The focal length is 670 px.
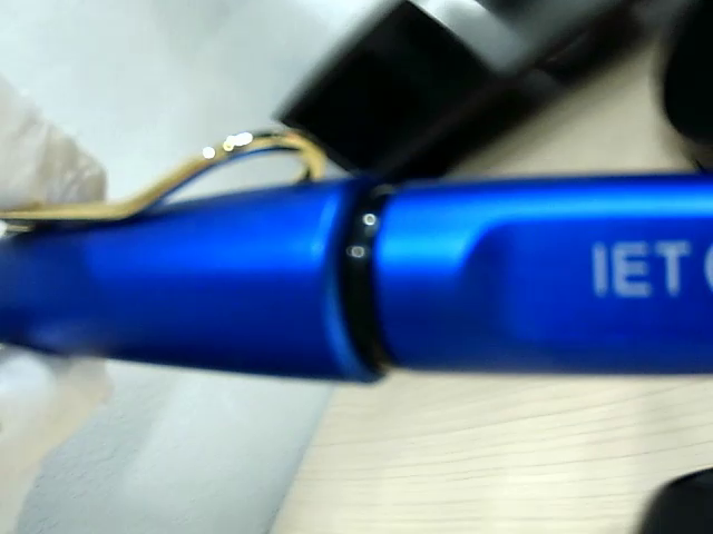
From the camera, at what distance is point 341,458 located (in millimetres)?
317

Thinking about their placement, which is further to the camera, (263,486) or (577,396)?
(263,486)

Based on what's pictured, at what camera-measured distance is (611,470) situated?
178 mm

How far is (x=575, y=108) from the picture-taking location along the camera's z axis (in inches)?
13.37

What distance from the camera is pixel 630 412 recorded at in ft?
0.613

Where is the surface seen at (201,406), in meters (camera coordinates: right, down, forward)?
(-0.102, 0.069, 0.348)

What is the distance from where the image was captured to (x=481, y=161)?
39.9 centimetres

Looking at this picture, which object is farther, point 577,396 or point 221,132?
point 221,132

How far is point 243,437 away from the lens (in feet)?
1.168

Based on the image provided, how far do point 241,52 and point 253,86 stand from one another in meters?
0.029

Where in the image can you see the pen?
(358, 289)

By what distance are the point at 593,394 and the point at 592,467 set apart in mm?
29

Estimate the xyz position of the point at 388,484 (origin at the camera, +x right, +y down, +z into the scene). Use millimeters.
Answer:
(1, 86, 270)

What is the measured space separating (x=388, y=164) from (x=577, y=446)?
10.64 inches

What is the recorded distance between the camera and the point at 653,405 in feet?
0.591

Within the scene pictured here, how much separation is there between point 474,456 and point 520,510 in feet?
0.132

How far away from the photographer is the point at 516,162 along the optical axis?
1.176 ft
